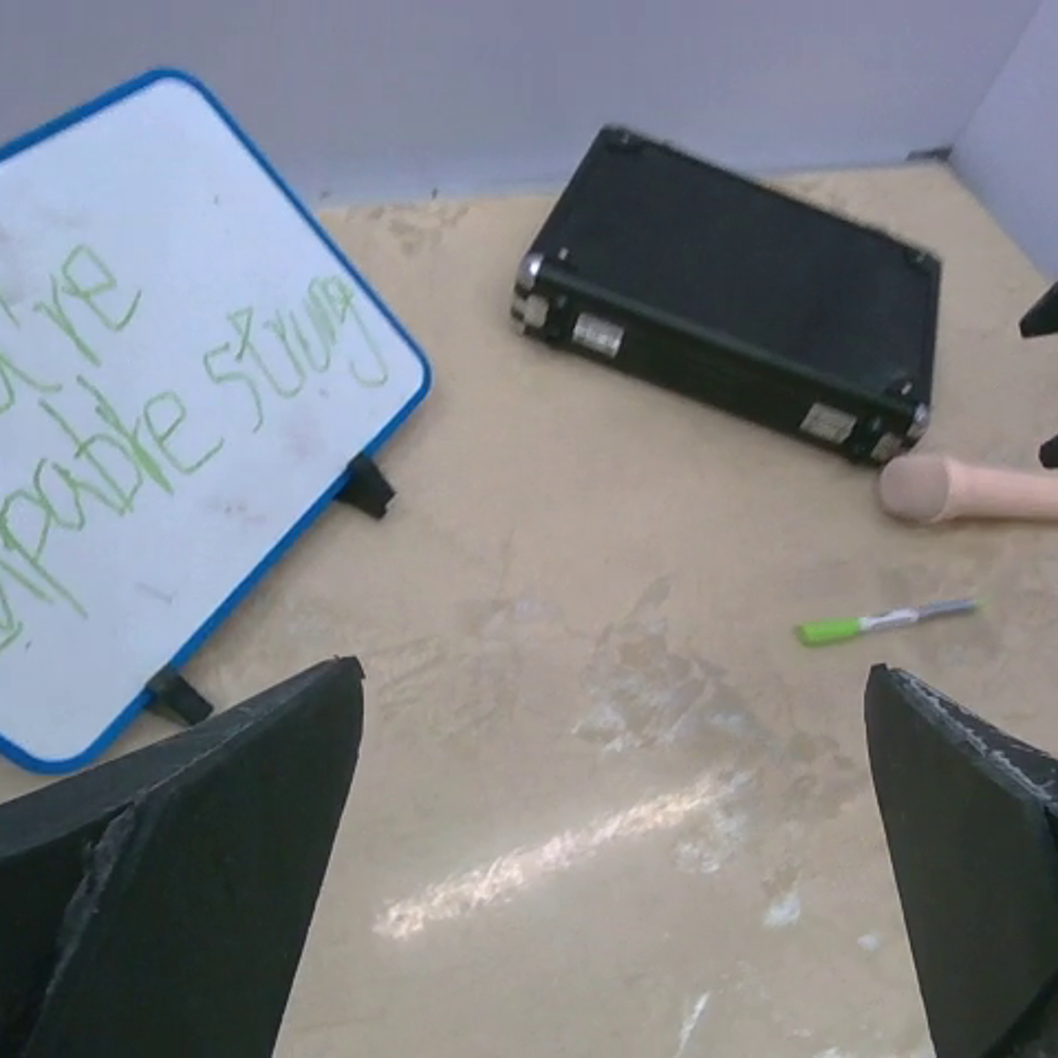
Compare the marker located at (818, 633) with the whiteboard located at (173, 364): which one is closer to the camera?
The whiteboard
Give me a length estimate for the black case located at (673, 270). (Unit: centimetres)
Approximately 29.0 cm
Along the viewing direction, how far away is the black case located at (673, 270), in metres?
Approximately 0.597 m
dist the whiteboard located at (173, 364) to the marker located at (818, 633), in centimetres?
Approximately 38.4 cm
